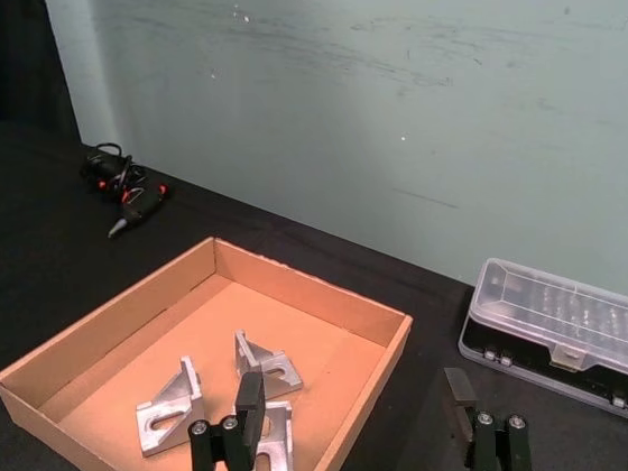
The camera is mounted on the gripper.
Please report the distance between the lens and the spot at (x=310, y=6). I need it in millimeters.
690 millimeters
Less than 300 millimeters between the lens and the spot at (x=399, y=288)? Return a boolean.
False
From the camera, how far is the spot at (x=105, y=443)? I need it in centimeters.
27.6 centimeters
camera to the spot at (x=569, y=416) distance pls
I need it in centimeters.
32.2 centimeters
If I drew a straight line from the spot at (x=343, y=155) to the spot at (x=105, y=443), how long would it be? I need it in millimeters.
594 millimeters
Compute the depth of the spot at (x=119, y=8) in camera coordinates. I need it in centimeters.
90.8 centimeters
